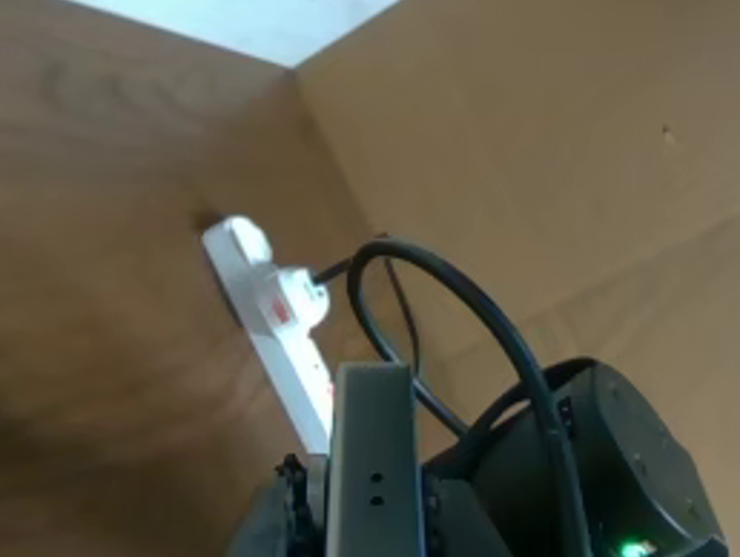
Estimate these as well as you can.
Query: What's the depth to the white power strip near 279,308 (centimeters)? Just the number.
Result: 72.8
